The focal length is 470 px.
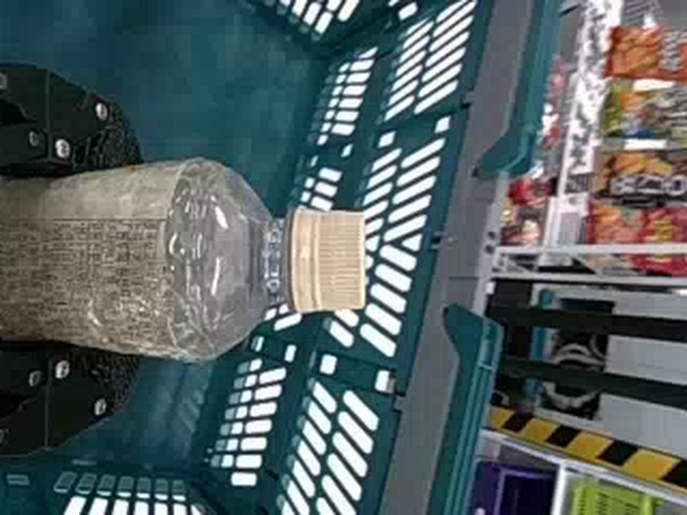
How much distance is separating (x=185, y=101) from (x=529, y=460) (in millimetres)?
1757

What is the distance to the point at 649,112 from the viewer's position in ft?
3.986

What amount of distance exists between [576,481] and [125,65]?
5.519 ft

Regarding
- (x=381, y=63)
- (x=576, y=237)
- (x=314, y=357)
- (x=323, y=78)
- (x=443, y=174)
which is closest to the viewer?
(x=443, y=174)

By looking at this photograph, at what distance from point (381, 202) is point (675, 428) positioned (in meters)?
1.830

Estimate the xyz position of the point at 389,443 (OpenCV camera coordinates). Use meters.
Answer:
(0.025, 0.101, 0.257)

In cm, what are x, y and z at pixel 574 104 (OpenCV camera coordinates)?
(73.6, -49.3, 154.1)

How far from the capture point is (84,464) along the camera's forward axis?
13.19 inches

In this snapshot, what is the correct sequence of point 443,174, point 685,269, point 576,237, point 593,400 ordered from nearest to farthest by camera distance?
point 443,174, point 685,269, point 576,237, point 593,400

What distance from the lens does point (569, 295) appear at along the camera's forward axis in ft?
6.870

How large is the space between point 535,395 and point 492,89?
2006 mm

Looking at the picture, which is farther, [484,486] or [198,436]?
[484,486]

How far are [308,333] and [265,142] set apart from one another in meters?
0.198

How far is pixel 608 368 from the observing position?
186.2 centimetres

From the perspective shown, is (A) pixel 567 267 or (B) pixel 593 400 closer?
(A) pixel 567 267

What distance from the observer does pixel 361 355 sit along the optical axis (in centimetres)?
29.6

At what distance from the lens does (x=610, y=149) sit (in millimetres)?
1243

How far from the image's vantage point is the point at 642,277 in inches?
45.98

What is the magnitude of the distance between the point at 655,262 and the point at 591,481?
748 millimetres

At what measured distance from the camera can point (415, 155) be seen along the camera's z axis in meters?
0.322

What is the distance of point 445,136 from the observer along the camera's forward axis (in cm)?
30.4

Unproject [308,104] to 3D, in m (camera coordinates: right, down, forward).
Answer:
(-0.036, -0.154, 0.465)

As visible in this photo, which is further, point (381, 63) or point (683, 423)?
point (683, 423)
